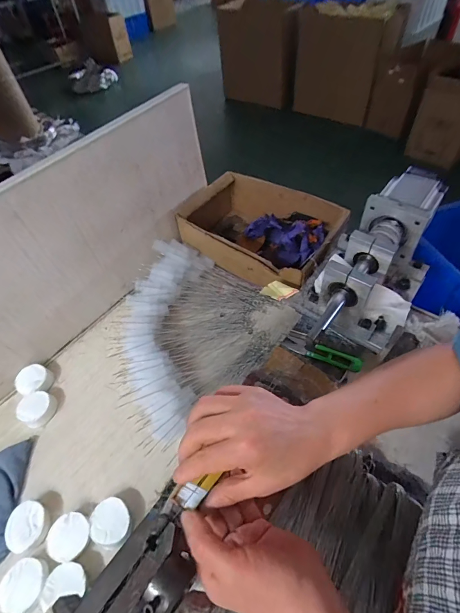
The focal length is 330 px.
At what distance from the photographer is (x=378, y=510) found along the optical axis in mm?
371

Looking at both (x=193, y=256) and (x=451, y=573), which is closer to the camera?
(x=451, y=573)

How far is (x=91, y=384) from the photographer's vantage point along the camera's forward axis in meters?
0.529

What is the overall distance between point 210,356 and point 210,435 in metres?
0.254

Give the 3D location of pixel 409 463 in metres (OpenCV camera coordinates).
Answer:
(0.234, 0.204, 0.429)

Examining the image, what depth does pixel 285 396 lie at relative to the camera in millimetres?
433

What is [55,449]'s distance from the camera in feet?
1.552

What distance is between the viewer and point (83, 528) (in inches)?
15.49

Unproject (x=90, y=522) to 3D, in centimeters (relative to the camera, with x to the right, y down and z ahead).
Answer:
(-16.7, 25.9, 39.6)

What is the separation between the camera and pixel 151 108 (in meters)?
0.511

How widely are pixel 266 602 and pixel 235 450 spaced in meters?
0.100

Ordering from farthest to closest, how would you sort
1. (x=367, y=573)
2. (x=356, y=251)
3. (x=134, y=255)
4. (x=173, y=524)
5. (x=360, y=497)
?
(x=134, y=255) > (x=356, y=251) > (x=360, y=497) > (x=367, y=573) > (x=173, y=524)

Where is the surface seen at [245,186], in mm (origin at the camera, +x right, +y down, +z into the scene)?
(34, -258, 712)

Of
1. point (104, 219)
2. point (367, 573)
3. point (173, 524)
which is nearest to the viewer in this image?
point (173, 524)

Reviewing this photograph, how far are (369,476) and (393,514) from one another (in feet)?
0.137

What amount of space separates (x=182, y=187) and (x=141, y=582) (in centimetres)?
58.8

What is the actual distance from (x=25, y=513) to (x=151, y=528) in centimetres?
24.1

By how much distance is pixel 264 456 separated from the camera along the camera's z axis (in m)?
0.260

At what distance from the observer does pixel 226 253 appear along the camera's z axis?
1.965 feet

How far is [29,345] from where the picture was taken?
1.713ft

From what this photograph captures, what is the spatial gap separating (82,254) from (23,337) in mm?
156

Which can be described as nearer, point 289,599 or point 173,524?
point 289,599

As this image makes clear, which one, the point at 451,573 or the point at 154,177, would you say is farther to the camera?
the point at 154,177
